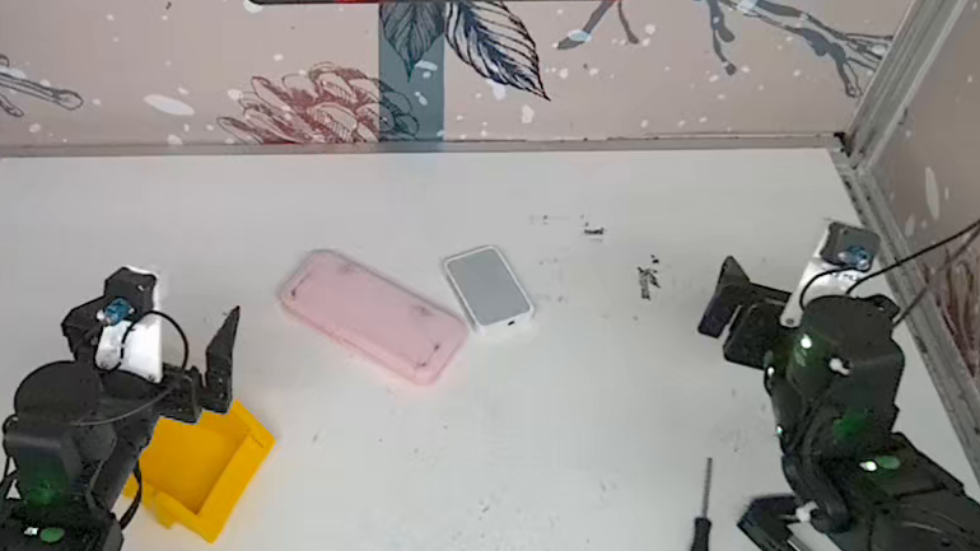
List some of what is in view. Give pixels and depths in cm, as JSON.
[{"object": "small grey white box", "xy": [489, 293], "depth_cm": 106.2}]
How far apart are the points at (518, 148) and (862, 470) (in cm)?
71.0
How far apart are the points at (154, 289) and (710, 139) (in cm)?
87.5
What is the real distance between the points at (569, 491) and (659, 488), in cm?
9.2
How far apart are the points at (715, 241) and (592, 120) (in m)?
0.23
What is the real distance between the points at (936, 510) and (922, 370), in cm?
50.6
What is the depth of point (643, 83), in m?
1.22
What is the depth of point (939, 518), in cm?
57.6
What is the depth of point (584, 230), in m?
1.15
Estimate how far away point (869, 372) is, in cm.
61.0
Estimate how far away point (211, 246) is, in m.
1.14
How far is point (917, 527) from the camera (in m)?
0.57
